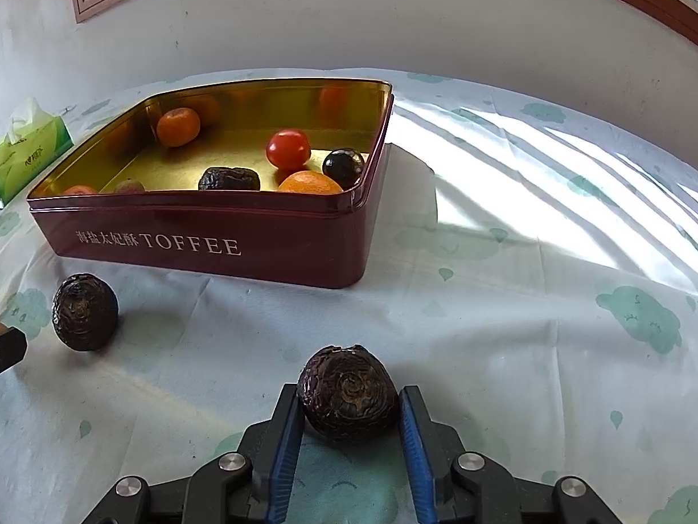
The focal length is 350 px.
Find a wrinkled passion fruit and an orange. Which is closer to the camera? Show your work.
Wrinkled passion fruit: at (347, 393), depth ≈ 10.9 cm
Orange: at (179, 126), depth ≈ 25.5 cm
Compare the depths: 10.9 < 25.5
Closer: wrinkled passion fruit
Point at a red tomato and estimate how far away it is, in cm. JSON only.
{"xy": [287, 148], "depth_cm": 21.6}
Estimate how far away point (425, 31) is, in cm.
43.1
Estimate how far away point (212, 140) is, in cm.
27.5
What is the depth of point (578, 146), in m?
0.294
